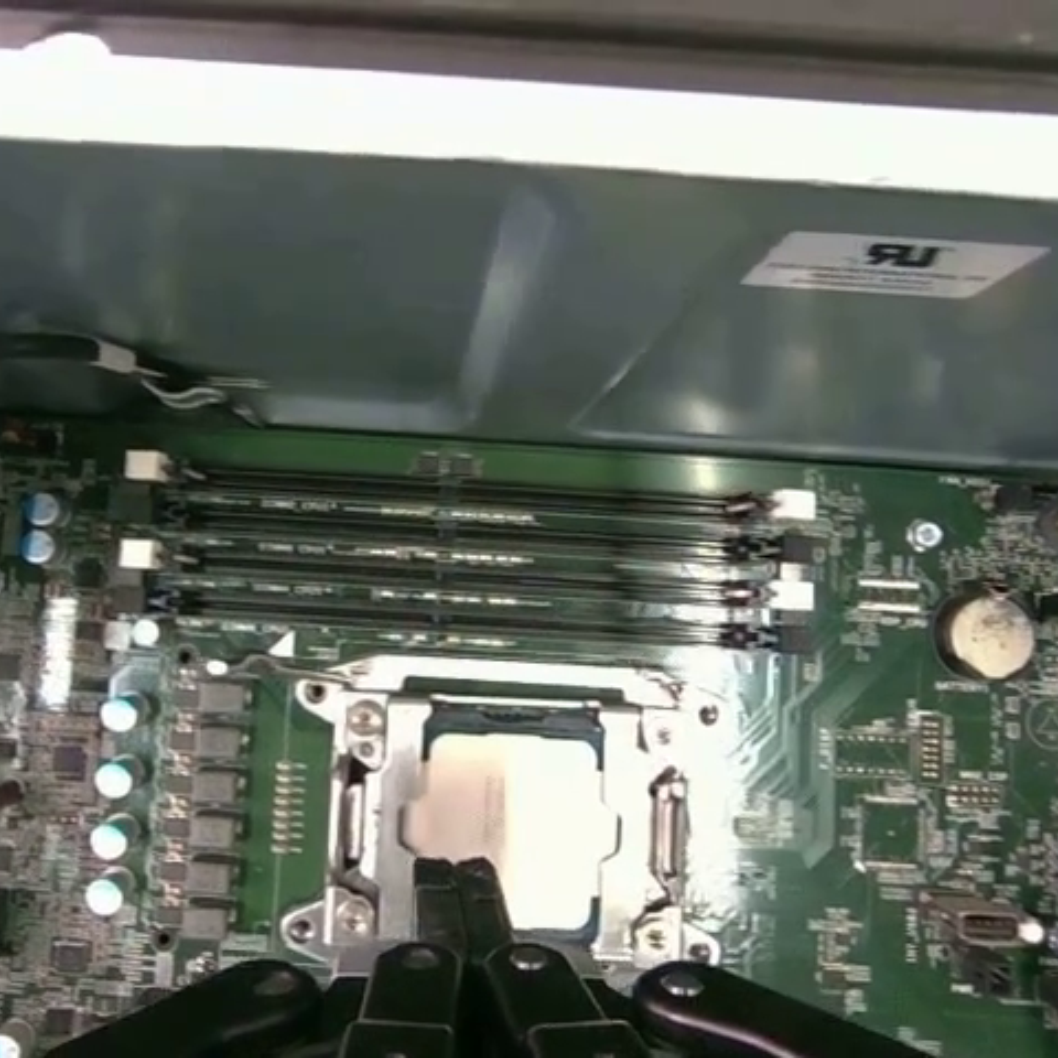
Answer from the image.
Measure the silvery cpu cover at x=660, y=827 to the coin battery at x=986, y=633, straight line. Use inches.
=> 3.6 in.
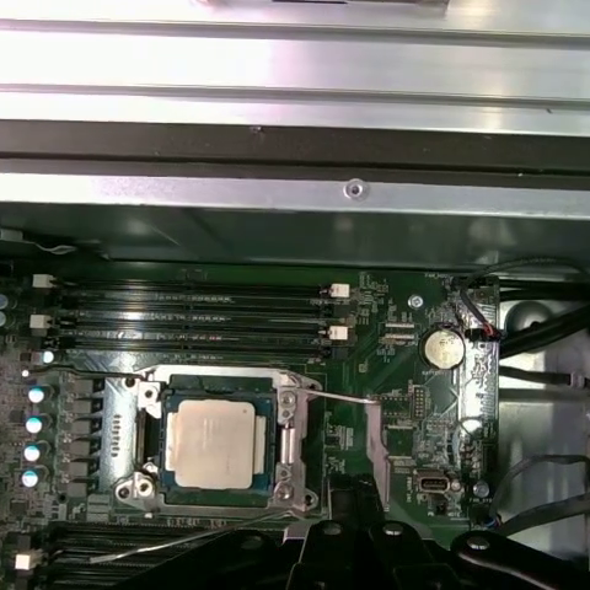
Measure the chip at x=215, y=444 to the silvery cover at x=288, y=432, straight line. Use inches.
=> 1.4 in.
